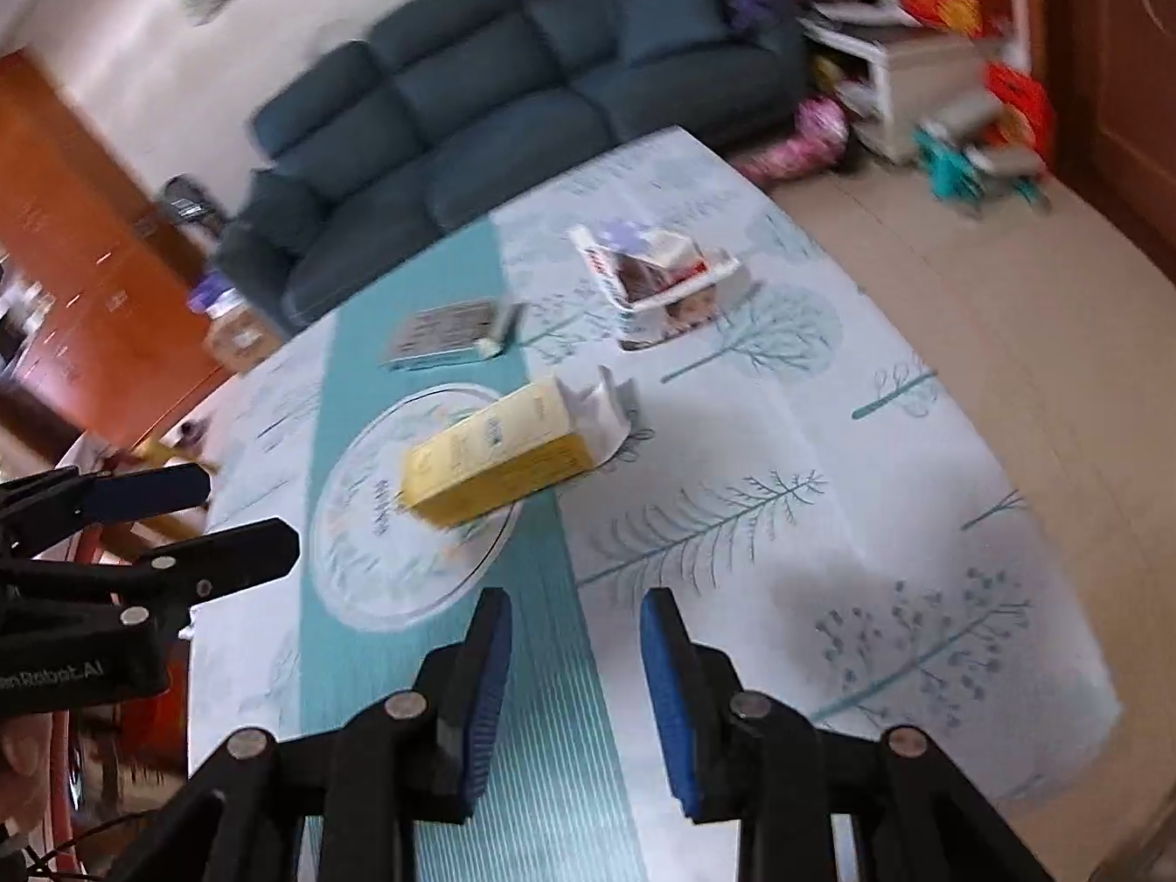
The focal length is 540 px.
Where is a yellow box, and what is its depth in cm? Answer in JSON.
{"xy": [517, 447], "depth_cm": 30.1}
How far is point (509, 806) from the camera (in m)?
0.234
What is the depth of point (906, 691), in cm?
19.0
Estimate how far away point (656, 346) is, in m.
0.353
